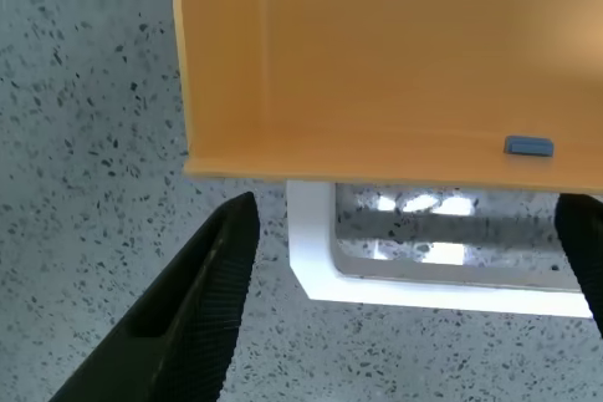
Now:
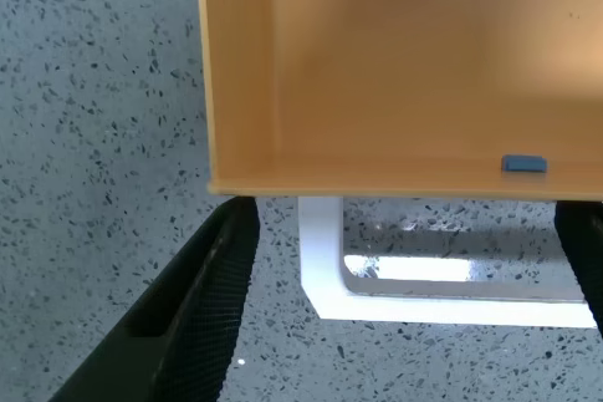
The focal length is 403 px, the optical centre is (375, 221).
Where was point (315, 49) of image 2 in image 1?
out of view
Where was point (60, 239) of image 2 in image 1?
[2, 106]
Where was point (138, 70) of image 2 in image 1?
out of view
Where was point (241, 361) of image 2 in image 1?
hidden
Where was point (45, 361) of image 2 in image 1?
out of view
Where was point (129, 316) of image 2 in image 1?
on the gripper
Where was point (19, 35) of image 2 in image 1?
out of view
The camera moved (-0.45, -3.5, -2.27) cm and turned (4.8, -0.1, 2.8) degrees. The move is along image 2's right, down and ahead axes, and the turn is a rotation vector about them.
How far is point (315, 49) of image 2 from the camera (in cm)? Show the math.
Match in image 1: out of view, so can't triangulate
Estimated depth ≈ 14.5 cm
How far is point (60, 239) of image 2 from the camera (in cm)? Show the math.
Match in image 1: (2, 106)
Lens distortion: small
With the camera's turn undone = (2, 106) rotated by (-4.8, 0.1, -2.8) degrees = (6, 160)
Disparity in y = 160 - 239 = -79 px
Pixels from centre = 160 - 221 = -61 px
Depth = (focal length × move down - pixels from centre × move ahead) / disparity = (403 × (-3.5) - (-61) × (-2.27)) / (-79) = (-1410.5 - 138.47) / (-79) = -1548.97 / (-79) = 19.6 cm
